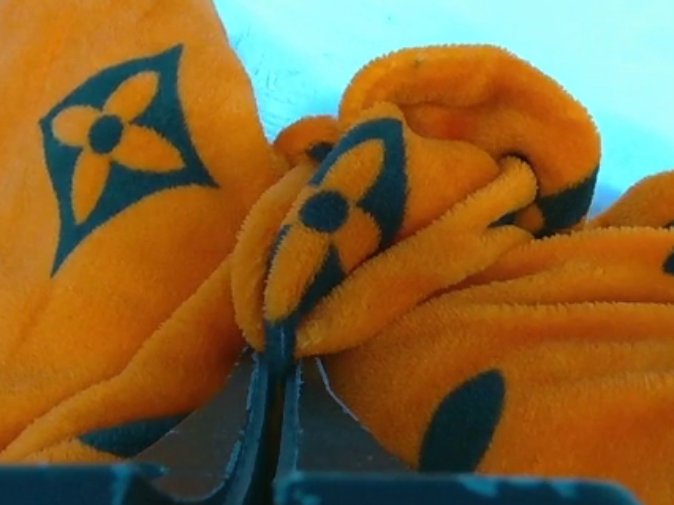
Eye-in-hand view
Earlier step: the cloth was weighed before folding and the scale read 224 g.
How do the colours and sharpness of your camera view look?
The colours are strongly saturated with a cyan tint on the background, and the image is a little soft.
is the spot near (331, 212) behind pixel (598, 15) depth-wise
no
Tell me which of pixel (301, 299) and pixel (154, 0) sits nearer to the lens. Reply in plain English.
Between pixel (301, 299) and pixel (154, 0), the one closer to the camera is pixel (301, 299).
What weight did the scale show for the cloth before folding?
The scale showed 224 g.
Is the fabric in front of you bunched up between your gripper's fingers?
Yes, it is.
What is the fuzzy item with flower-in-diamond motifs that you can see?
It is a piece of soft, plush orange fabric with a dark printed pattern, possibly a blanket or a garment.
